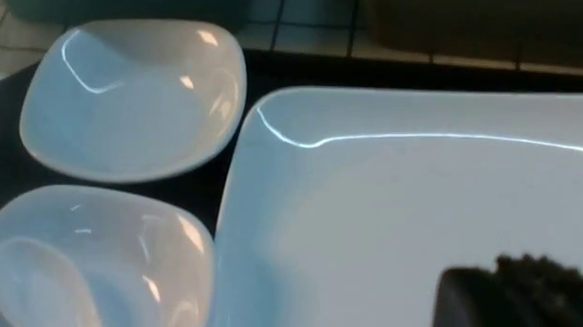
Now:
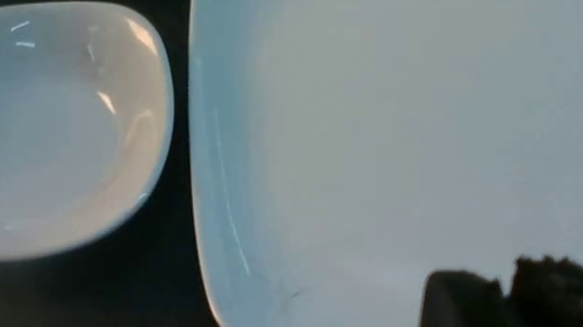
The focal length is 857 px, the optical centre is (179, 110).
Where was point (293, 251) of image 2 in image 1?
out of view
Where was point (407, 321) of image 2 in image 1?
out of view
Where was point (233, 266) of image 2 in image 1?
out of view
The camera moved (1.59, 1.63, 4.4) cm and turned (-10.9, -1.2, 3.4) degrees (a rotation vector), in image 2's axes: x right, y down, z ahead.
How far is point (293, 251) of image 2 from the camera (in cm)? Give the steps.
Match in image 1: out of view, so can't triangulate
Depth ≈ 34.9 cm
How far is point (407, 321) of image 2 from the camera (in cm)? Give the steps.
Match in image 1: out of view, so can't triangulate
Depth ≈ 32.6 cm
